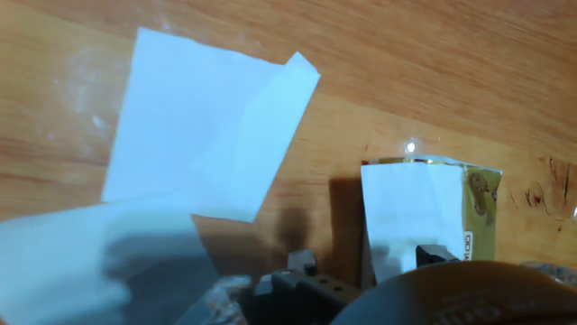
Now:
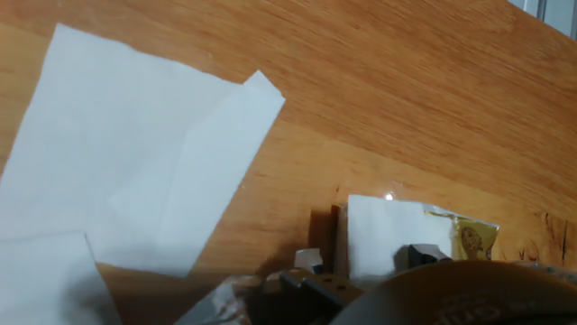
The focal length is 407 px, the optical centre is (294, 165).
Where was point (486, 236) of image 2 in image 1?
[491, 180]
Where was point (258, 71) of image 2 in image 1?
[297, 52]
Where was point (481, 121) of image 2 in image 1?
[491, 80]
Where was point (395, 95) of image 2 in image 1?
[413, 62]
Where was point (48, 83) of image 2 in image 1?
[137, 77]
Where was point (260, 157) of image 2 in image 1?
[302, 125]
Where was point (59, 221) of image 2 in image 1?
[157, 184]
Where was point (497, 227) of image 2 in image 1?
[500, 172]
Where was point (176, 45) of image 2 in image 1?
[230, 36]
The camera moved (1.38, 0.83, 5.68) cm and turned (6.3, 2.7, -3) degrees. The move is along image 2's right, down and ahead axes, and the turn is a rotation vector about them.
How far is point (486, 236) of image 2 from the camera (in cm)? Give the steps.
Match in image 1: (491, 180)
Lens distortion: small
Corrected for the turn = (491, 180) rotated by (-6.3, -2.7, 3) degrees = (468, 234)
Disparity in x = 468 - 486 = -18 px
Pixels from centre = 468 - 294 = 174 px
Depth = (focal length * move right - pixels from centre * move ahead) / disparity = (407 * 1.38 - 174 * 5.68) / (-18) = (561.66 - 988.32) / (-18) = -426.66 / (-18) = 23.7 cm
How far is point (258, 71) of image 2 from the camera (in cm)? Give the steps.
Match in image 1: (297, 52)
Lens distortion: small
Corrected for the turn = (297, 52) rotated by (-6.3, -2.7, 3) degrees = (283, 99)
Disparity in y = 99 - 71 = 28 px
Pixels from centre = 99 - 165 = -66 px
Depth = (focal length * move down - pixels from centre * move ahead) / disparity = (407 * 0.83 - (-66) * 5.68) / 28 = (337.81 - (-374.88)) / 28 = 712.69 / 28 = 25.5 cm
